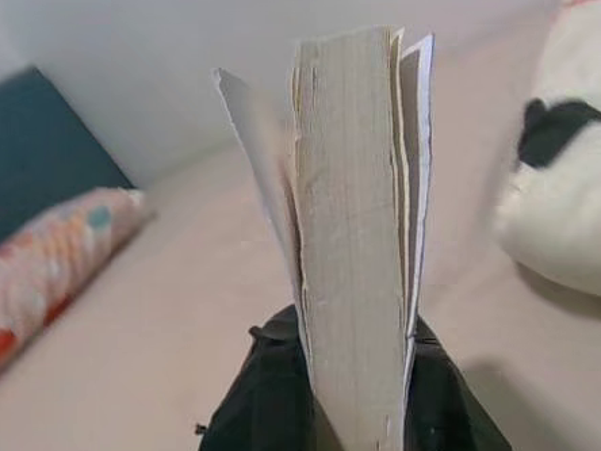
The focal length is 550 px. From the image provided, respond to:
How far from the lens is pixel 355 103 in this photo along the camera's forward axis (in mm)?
104

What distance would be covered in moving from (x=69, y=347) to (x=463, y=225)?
617 mm

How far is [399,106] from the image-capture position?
0.103 meters

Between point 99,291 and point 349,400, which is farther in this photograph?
point 99,291

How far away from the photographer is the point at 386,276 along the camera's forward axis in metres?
0.088

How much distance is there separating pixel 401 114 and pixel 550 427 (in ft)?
0.748

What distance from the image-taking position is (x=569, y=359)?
0.967ft

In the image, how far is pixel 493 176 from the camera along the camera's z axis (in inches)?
19.99

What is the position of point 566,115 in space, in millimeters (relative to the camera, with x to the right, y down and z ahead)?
(193, -79, 410)

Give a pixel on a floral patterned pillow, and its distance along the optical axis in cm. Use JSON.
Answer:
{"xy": [8, 298], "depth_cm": 94.5}

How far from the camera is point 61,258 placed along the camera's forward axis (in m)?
1.000

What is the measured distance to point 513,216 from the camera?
1.103 ft

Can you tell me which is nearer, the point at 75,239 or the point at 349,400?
the point at 349,400

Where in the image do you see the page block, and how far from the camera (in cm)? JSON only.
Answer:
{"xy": [351, 263], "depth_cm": 8.9}

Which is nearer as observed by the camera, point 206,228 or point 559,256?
point 559,256

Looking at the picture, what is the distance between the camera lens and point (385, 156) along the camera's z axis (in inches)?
3.89

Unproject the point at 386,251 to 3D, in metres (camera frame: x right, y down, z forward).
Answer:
(0.014, 0.004, 0.090)

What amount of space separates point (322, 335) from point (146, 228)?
3.526 ft
